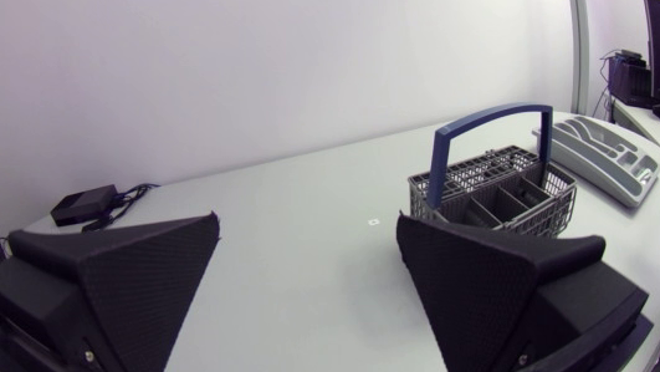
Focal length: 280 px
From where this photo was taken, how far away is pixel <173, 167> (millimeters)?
Roughly 745 mm.
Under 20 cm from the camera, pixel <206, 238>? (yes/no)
Yes.
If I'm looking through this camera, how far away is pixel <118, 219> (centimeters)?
Roughly 60.0 cm.
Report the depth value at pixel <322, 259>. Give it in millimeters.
Roughly 435 mm.
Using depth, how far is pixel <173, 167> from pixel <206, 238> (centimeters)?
Roughly 78.1 cm.
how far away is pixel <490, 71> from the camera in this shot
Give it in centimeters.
Roughly 84.4 cm.
